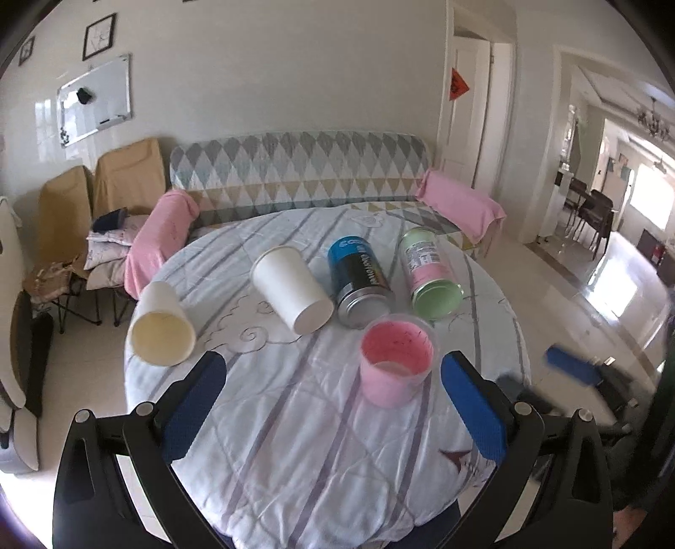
The distance between the lens and the spot at (403, 196) is 1.53 m.
The distance from the spot at (426, 224) to the spot at (288, 471) is 1.30 m.
The depth at the spot at (426, 224) is 1.27 m.
In this image, the depth of the spot at (486, 335) is roughly 0.27 m.
